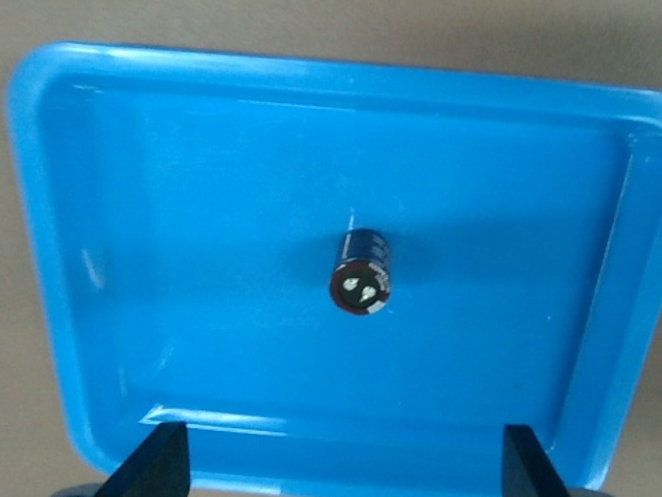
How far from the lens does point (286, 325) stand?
0.326m

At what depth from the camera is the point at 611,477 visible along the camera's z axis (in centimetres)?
34.9

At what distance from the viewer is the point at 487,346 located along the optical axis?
0.317m

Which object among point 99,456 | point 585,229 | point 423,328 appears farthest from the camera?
point 99,456

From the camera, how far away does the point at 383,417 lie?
0.346 meters

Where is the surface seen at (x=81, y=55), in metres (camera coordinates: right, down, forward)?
(-0.113, -0.088, 0.252)

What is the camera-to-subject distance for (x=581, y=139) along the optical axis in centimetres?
26.5

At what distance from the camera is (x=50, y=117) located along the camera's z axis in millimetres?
273

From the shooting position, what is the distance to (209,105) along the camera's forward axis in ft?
0.920

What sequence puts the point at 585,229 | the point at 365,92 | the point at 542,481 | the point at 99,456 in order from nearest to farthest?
1. the point at 542,481
2. the point at 365,92
3. the point at 585,229
4. the point at 99,456

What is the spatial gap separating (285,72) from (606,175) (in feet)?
0.568

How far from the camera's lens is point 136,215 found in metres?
0.309

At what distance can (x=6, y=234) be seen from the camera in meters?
0.324

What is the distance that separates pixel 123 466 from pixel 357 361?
0.214 meters

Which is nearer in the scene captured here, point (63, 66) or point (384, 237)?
point (63, 66)

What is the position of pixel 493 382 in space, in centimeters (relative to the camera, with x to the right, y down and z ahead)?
(10.2, 8.4, 32.7)

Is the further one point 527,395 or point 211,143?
point 527,395

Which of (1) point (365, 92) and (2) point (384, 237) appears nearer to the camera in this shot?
(1) point (365, 92)

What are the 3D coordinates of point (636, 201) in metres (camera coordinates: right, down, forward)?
(0.159, -0.024, 0.265)

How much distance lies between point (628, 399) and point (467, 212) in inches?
5.64

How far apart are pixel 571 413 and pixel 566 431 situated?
0.050 feet

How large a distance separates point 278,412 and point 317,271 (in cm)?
10.7

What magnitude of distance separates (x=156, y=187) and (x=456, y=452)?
249 mm
